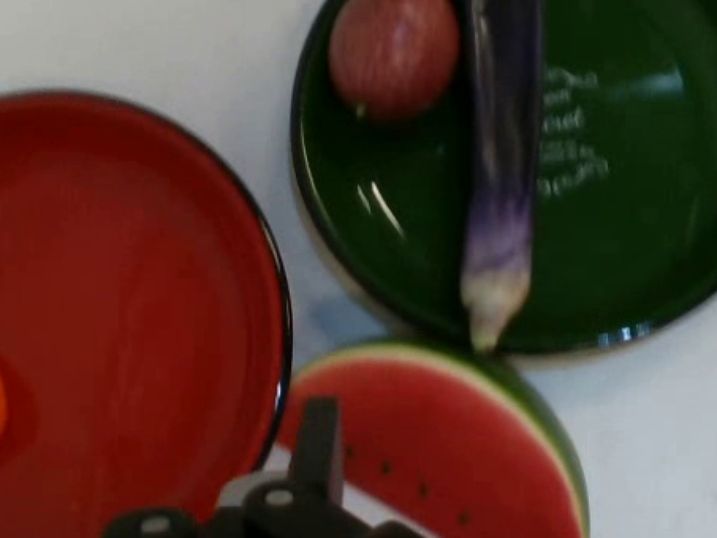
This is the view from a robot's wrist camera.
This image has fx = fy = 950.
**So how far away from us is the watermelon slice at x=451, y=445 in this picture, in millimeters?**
About 386 mm from the camera.

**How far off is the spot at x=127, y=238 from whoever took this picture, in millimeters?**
It's roughly 467 mm from the lens.

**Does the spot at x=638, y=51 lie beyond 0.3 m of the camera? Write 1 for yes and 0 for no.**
1

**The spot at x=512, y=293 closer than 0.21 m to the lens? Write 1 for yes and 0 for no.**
0

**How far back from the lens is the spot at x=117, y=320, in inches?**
Close to 18.0 in.

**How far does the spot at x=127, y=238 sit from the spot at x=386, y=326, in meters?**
Just about 0.134 m.

